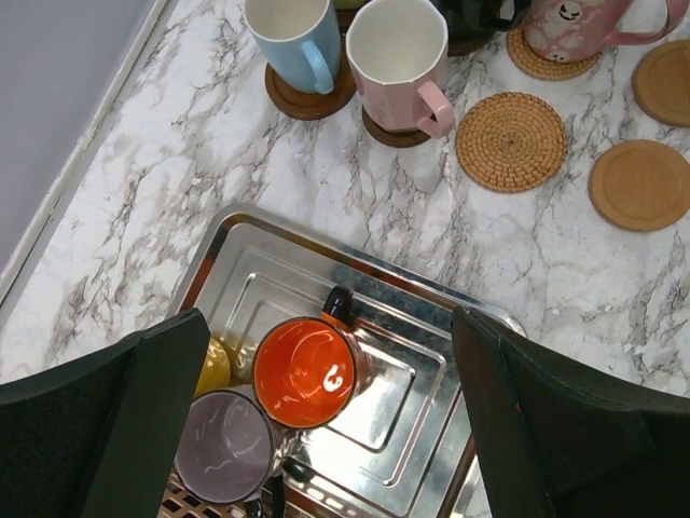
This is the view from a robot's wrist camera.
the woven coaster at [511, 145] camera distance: 16.7 in.
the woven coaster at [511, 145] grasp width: 4.2 in.
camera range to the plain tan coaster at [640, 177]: 15.6 in.
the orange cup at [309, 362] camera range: 15.6 in.
